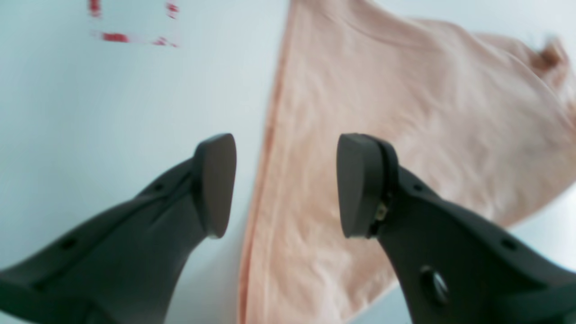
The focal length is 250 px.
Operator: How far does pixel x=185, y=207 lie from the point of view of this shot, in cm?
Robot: Roughly 8.2 centimeters.
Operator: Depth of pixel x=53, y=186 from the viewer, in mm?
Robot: Roughly 246 millimeters.
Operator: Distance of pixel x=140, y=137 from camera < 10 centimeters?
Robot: No.
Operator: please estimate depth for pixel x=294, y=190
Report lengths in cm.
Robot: Roughly 28.6 centimeters.
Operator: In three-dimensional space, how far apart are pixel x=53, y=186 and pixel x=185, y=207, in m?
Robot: Roughly 0.266 meters.
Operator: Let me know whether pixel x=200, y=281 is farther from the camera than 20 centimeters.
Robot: Yes.
